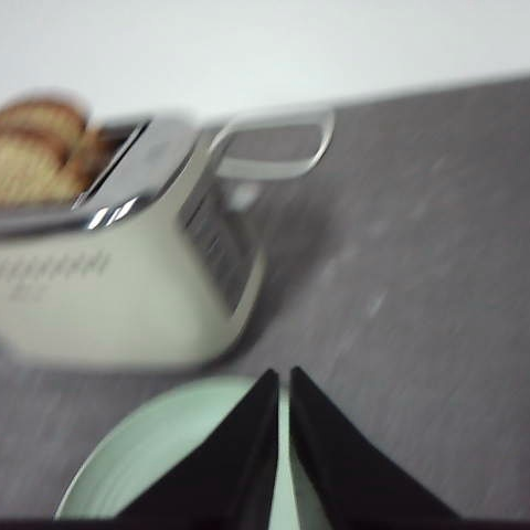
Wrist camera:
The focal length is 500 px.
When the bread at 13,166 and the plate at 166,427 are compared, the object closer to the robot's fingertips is the plate.
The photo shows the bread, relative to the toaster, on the left.
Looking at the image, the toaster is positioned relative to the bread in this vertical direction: down.
